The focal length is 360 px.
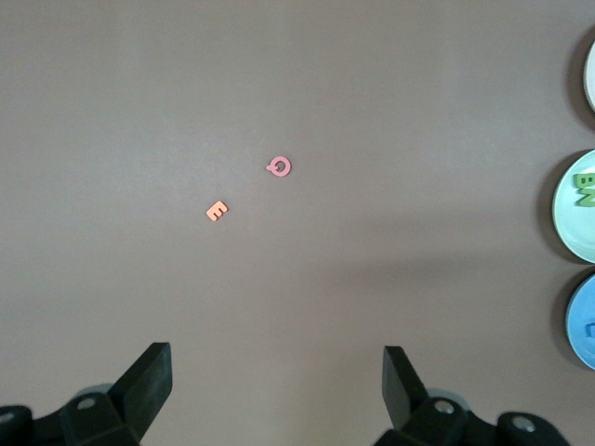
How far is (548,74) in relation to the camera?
0.59m

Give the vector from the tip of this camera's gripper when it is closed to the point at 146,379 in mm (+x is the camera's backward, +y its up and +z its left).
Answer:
(38, 8, 44)

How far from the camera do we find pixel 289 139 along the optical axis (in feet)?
1.96

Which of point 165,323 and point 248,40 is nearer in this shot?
point 248,40

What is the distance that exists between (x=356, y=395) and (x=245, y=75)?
0.58m

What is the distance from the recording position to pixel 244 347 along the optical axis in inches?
24.92

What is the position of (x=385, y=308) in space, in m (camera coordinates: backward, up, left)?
(-0.626, -0.143, -0.148)

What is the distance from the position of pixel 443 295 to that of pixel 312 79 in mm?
428

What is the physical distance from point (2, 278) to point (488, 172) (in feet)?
2.79

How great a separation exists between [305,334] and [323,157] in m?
0.31

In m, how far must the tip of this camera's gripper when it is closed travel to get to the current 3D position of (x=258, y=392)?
0.54

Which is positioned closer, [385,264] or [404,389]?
[404,389]

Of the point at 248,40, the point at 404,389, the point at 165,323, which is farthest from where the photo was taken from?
the point at 165,323

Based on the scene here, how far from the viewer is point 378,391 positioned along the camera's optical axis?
25.28 inches

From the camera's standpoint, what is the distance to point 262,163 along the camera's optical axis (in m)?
0.60

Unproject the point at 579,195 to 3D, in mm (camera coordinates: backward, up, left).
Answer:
(-601, 53, -470)

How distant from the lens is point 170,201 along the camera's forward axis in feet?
1.99

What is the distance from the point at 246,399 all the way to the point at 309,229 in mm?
326

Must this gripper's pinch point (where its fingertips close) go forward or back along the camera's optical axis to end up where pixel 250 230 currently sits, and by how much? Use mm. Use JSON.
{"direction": "forward", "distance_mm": 447}

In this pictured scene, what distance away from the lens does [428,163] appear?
1.974 ft

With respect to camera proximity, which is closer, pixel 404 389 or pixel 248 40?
pixel 404 389

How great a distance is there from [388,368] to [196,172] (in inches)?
20.69

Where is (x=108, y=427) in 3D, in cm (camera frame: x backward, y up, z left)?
(-9.2, -5.2, 5.0)

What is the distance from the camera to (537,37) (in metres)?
0.58

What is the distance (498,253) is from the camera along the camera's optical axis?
0.62 meters

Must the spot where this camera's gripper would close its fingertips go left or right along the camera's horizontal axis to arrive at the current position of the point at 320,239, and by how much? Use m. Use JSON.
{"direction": "right", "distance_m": 0.044}

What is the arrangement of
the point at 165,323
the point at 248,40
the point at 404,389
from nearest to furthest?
the point at 404,389 → the point at 248,40 → the point at 165,323
